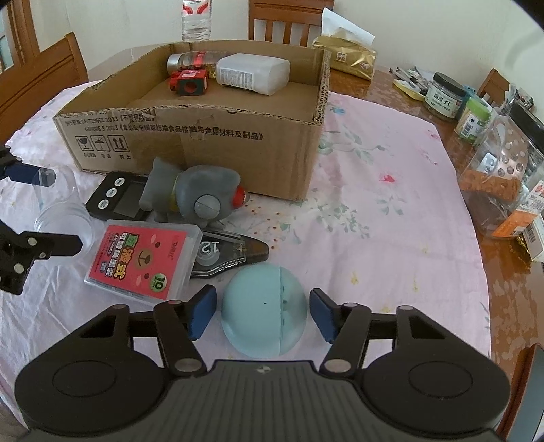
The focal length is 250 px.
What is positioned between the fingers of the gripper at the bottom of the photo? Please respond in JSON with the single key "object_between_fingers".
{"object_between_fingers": "round, pale blue-green object"}
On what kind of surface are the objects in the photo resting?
The objects are resting on a light wooden table.
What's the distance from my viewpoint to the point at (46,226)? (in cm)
12.9
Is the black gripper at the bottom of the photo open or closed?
The gripper is open, with its two fingers apart.
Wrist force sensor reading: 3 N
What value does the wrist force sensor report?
The wrist force sensor reports 3 N.
